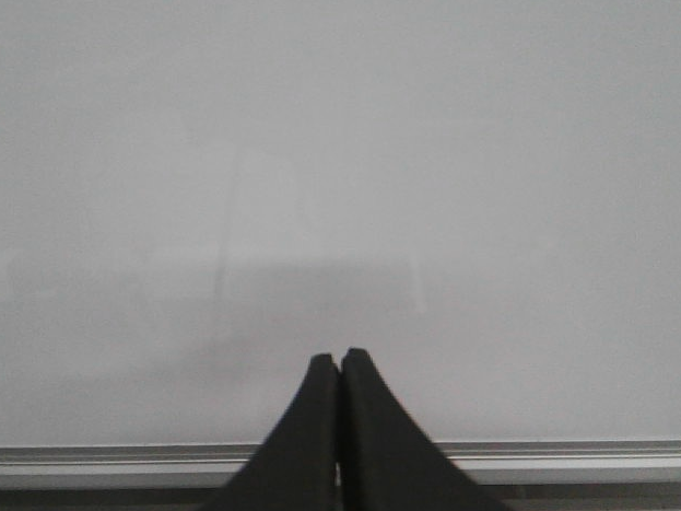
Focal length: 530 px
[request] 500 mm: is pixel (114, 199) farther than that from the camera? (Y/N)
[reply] N
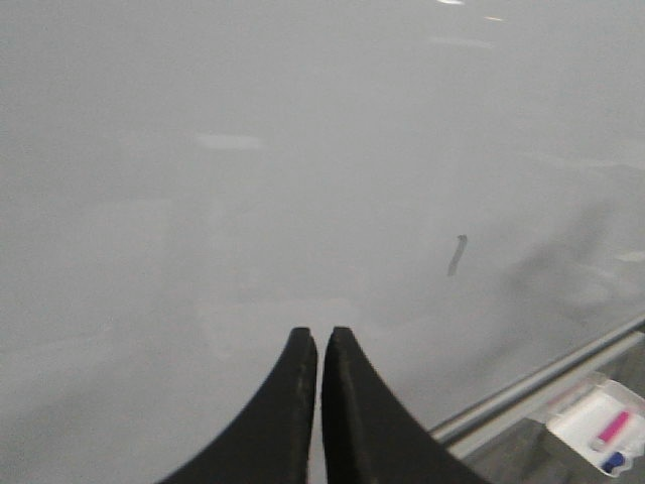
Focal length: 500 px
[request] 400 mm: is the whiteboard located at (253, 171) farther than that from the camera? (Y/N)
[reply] N
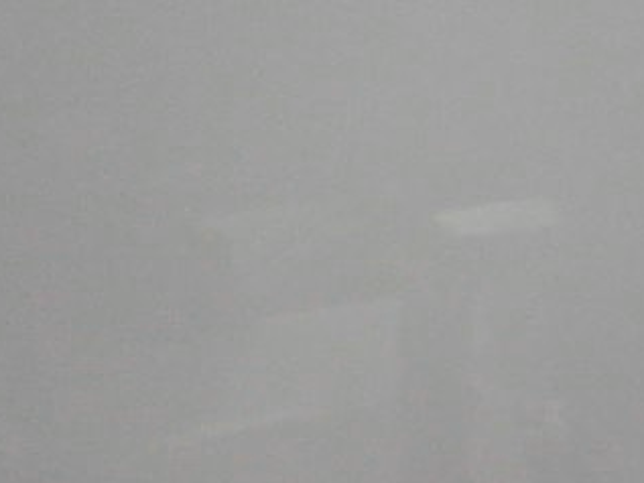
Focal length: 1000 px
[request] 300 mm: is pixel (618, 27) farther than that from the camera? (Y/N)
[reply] N
